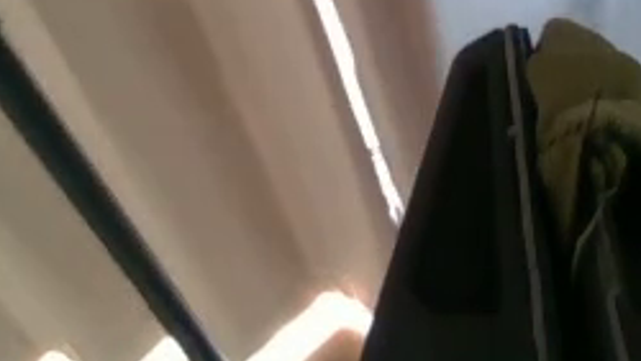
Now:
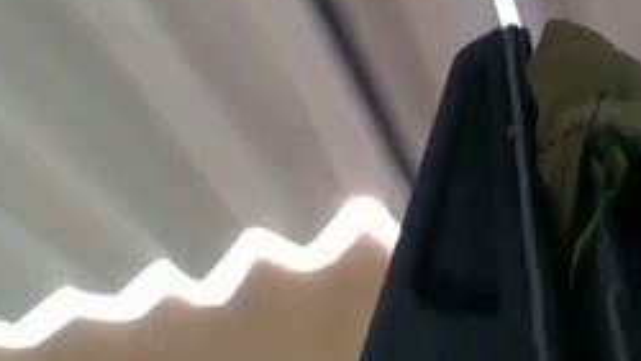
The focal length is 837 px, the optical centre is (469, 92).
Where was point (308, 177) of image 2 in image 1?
[112, 301]
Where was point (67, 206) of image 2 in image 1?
out of view
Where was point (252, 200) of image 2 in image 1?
[39, 327]
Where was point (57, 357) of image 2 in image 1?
out of view
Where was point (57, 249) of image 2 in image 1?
out of view
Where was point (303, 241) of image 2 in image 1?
out of view
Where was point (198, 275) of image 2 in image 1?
out of view
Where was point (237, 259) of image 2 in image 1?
out of view
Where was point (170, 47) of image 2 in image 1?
out of view
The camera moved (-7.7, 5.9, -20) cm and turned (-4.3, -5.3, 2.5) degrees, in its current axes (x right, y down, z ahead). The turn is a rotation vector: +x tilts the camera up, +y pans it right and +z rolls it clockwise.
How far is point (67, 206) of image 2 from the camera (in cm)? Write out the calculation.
In image 1: out of view, so can't triangulate
Estimated depth ≈ 114.3 cm
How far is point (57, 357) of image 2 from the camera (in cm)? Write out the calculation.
In image 1: out of view, so can't triangulate
Estimated depth ≈ 133.6 cm
